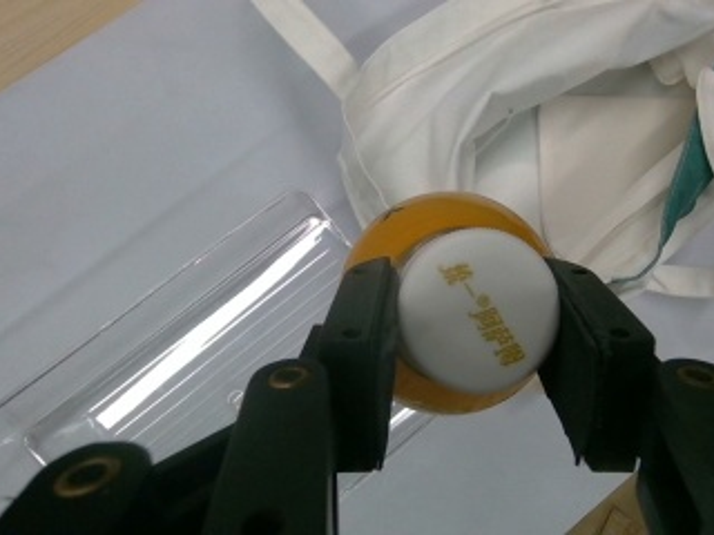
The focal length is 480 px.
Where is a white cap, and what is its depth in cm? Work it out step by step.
Pixel: (476, 304)
Edges: (477, 228), (477, 393)
Apparent span = 393 - 228 = 165 px
Actual span: about 3.1 cm
Distance from the camera = focal length * actual span / apparent span = 480 * 3.1 / 165 = 9.0 cm
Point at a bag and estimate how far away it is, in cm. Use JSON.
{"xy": [574, 108], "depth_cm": 36.8}
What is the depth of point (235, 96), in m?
0.35
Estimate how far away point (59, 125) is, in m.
0.33
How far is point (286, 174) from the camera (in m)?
0.35
